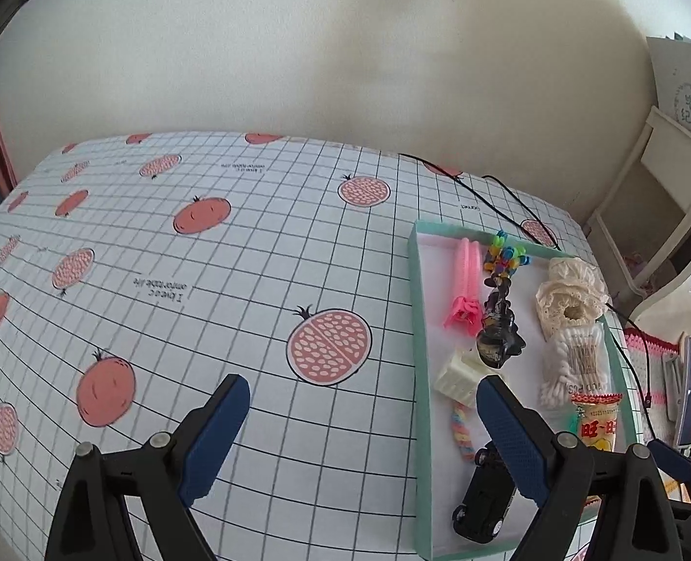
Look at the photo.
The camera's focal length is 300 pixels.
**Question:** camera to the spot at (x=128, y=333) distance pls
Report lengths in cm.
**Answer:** Approx. 21.6 cm.

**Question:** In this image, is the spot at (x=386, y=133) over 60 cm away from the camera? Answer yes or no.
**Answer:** No.

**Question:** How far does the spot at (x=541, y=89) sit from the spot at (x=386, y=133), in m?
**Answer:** Approx. 0.294 m.

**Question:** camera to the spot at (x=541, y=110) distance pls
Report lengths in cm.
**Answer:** Approx. 37.3 cm.

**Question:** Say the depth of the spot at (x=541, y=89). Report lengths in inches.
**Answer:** Approx. 13.6 in.

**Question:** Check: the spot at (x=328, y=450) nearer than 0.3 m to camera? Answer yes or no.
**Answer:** Yes.

